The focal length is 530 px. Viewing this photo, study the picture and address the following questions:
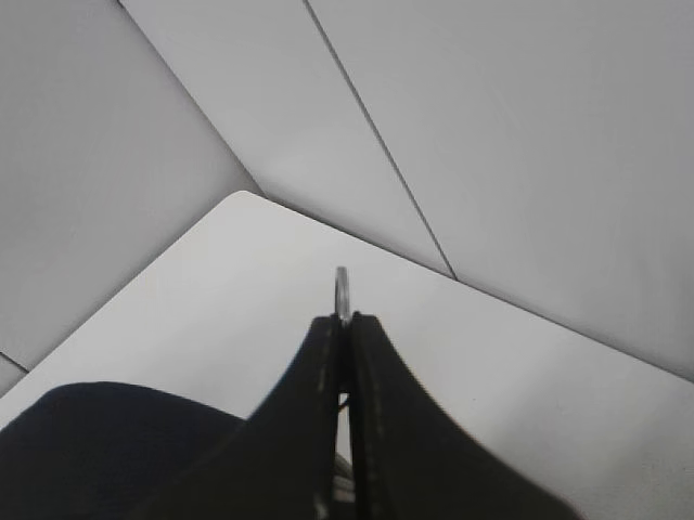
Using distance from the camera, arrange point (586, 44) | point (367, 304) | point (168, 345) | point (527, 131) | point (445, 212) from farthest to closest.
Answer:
point (168, 345) → point (367, 304) → point (445, 212) → point (527, 131) → point (586, 44)

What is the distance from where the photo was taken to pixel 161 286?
0.646 meters

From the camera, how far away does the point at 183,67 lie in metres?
0.606

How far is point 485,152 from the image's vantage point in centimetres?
26.1

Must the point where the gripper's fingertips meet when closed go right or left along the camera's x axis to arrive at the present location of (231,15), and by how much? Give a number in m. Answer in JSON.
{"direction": "left", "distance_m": 0.084}

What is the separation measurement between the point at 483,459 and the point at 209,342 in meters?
0.466

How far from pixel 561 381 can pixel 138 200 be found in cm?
56.6

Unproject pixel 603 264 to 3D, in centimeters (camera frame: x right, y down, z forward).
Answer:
(11.9, 1.2, 25.2)

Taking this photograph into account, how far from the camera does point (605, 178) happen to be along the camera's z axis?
0.211 m

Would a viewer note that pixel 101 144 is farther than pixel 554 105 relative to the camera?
Yes

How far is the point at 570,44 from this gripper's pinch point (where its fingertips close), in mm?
132

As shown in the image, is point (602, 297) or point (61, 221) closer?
point (602, 297)

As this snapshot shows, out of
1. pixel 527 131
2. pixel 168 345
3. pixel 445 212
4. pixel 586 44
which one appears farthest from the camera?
pixel 168 345

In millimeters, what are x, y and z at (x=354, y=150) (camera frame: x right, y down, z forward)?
(3, -66, 385)

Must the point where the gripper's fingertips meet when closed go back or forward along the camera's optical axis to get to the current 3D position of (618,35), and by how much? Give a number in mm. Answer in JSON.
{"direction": "forward", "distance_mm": 43}

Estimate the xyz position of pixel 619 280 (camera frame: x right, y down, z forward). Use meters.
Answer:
(0.126, 0.019, 0.250)

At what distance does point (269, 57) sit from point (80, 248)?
1.353 ft

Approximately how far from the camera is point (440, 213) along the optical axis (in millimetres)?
348

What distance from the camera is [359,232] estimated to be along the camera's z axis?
52.0cm

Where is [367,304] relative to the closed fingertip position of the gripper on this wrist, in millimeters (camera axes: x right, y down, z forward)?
(15, 26, 303)

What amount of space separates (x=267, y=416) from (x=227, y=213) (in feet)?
2.112

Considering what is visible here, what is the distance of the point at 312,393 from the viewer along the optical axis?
84 millimetres

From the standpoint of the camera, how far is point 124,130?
655 millimetres

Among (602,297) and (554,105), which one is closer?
(554,105)

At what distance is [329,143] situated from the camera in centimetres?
41.5

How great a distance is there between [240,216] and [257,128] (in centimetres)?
15.9

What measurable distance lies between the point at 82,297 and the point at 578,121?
64.6cm
